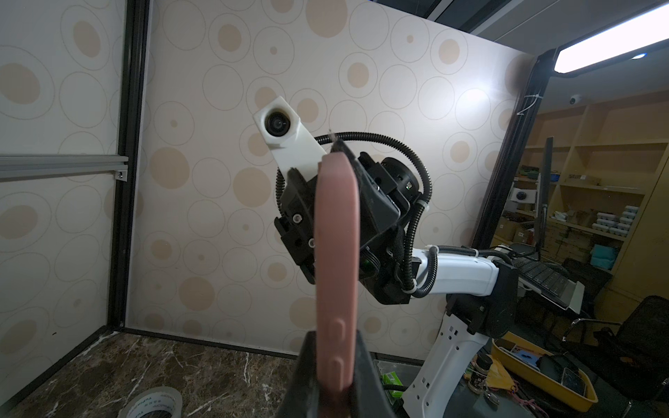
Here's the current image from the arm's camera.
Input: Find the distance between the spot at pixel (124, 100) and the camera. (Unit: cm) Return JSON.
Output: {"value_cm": 58.0}
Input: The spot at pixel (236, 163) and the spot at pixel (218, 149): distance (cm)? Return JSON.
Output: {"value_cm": 5.6}
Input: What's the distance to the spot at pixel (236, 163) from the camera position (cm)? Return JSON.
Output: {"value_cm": 64.6}
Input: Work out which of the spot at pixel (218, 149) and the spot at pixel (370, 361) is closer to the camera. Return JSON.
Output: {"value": "spot at pixel (370, 361)"}
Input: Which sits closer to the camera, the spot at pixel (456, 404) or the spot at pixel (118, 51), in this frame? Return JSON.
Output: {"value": "spot at pixel (118, 51)"}
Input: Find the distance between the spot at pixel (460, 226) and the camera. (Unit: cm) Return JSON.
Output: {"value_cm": 72.1}
